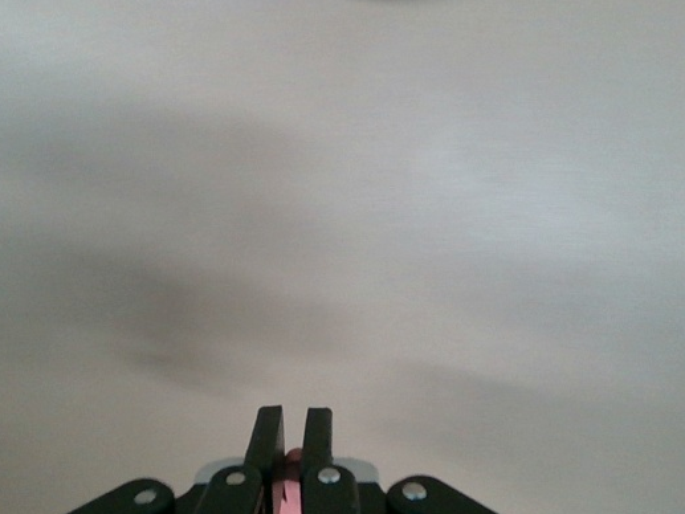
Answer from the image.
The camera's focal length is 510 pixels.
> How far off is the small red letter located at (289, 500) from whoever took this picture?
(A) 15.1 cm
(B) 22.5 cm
(A) 15.1 cm
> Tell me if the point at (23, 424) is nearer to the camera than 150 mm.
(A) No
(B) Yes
(A) No
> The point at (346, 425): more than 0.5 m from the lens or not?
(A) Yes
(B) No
(B) No
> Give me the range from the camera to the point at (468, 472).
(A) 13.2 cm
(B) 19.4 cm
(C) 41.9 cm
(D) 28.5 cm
(D) 28.5 cm
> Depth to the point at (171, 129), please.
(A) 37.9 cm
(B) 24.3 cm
(B) 24.3 cm
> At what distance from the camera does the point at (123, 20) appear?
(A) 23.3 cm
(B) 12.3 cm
(A) 23.3 cm
